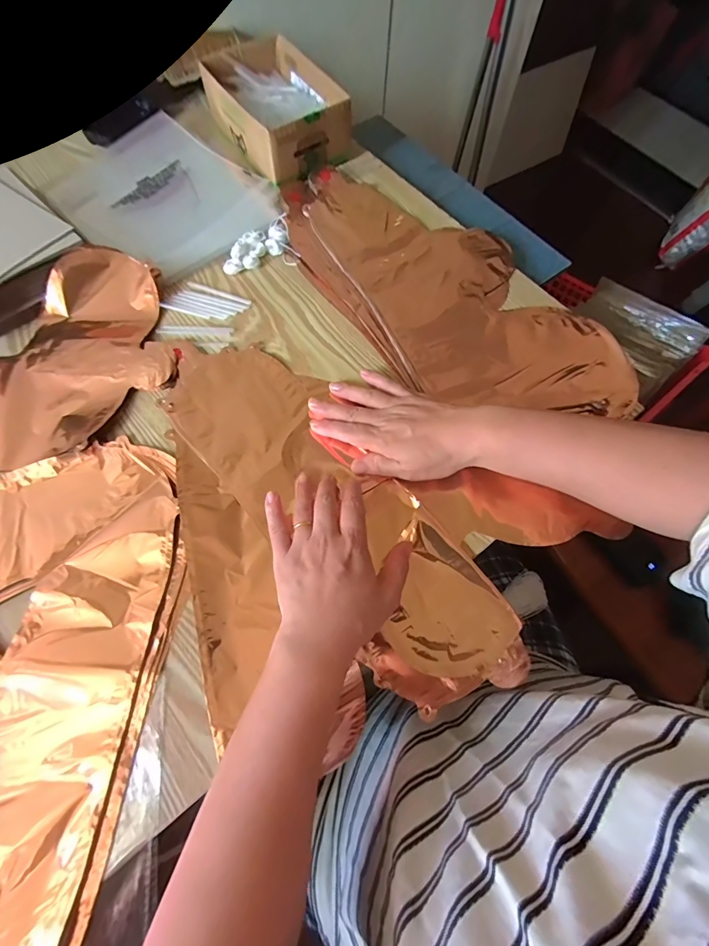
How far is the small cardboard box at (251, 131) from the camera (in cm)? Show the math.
Opposite edges: (245, 41), (306, 176)
Actual span ≈ 20.4 cm
Span in the image = √((306 − 245)² + (176 − 41)²) = 148 px
Focal length ≈ 400 px
Depth = focal length × actual span ÷ span in the image = 400 × 20.4 ÷ 148 = 55.1 cm
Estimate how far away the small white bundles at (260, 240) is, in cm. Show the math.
Opposite edges: (222, 268), (288, 234)
Actual span ≈ 8.9 cm
Span in the image = √((288 − 222)² + (268 − 234)²) = 74 px
Depth = focal length × actual span ÷ span in the image = 400 × 8.9 ÷ 74 = 48.1 cm
